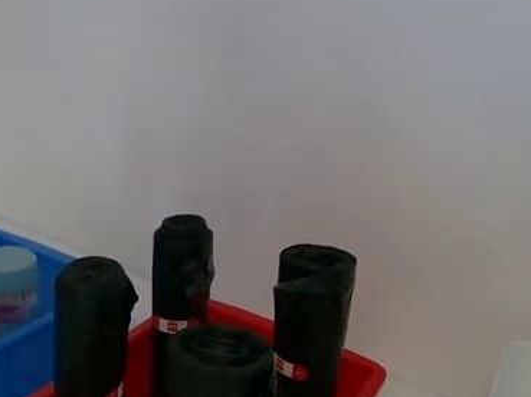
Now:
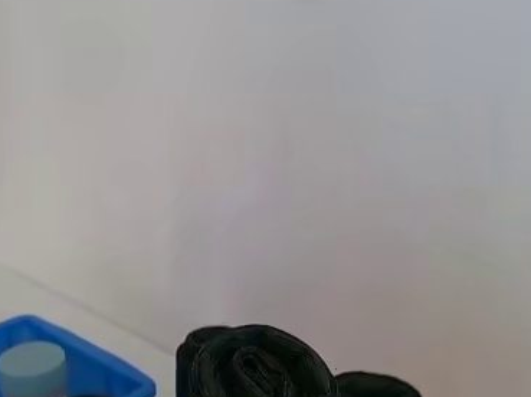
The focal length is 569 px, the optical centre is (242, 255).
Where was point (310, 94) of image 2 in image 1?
[257, 24]
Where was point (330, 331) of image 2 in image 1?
[270, 237]
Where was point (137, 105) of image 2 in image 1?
[90, 31]
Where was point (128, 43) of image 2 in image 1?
out of view
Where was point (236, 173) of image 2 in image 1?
[187, 96]
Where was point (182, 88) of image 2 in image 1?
[135, 15]
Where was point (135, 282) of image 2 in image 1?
[85, 203]
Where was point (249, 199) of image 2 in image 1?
[199, 120]
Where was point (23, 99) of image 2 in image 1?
out of view
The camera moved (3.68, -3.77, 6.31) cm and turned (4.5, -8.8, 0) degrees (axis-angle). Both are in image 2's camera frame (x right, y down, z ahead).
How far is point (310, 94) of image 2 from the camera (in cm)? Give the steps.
Match in image 1: (257, 24)
Lens distortion: small
With the camera's turn undone = (257, 24) rotated by (-4.5, 8.8, 0) degrees = (344, 71)
Shift in x = 344 − 310 = 34 px
Pixels from centre = 344 − 242 = 102 px
Depth = (focal length × move right − pixels from centre × move ahead) / shift = (569 × 3.68 − 102 × 6.31) / 34 = (2093.92 − 643.62) / 34 = 1450.3 / 34 = 42.7 cm
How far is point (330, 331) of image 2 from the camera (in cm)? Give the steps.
Match in image 1: (270, 237)
Lens distortion: small
With the camera's turn undone = (270, 237) rotated by (-4.5, 8.8, 0) degrees = (359, 282)
Shift in y = 282 − 331 = -49 px
Pixels from centre = 282 − 255 = 27 px
Depth = (focal length × move down − pixels from centre × move ahead) / shift = (569 × (-3.77) − 27 × 6.31) / (-49) = (-2145.13 − 170.37) / (-49) = -2315.5 / (-49) = 47.3 cm
